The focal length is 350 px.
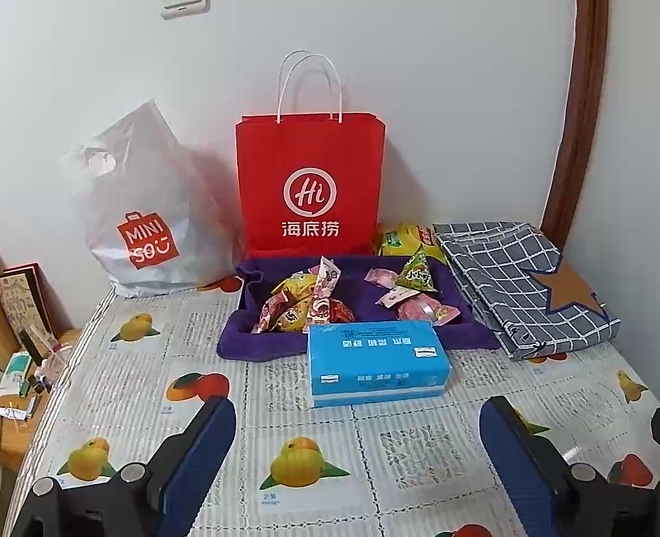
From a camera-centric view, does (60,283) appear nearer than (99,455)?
No

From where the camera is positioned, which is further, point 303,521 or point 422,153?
point 422,153

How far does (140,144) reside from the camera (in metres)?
0.42

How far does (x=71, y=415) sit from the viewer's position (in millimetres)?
333

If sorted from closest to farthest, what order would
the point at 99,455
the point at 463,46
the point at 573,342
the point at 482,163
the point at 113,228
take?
the point at 99,455 < the point at 573,342 < the point at 113,228 < the point at 463,46 < the point at 482,163

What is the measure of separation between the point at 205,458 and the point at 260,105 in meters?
0.60

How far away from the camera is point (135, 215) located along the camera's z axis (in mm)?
485

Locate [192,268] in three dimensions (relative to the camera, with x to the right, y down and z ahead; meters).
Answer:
(-0.230, -0.004, 0.556)

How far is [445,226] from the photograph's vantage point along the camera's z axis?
2.208 feet

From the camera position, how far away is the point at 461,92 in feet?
1.92

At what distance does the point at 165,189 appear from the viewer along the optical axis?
47.1 centimetres

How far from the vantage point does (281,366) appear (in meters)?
0.43

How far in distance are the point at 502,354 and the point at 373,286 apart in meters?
0.24

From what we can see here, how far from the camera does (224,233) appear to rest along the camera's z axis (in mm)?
588

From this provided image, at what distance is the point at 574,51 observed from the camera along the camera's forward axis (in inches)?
20.53

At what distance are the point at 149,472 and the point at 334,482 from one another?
0.897 ft

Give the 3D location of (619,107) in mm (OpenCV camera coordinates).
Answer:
(572, -353, 477)

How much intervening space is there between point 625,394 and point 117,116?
96.6 cm

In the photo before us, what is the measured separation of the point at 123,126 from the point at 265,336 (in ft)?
1.14

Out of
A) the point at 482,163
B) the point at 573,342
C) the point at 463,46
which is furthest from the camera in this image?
the point at 482,163

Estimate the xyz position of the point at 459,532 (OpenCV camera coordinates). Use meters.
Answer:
(0.114, 0.235, 0.235)

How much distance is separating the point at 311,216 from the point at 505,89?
1.549ft

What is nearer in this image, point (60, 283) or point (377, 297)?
point (377, 297)
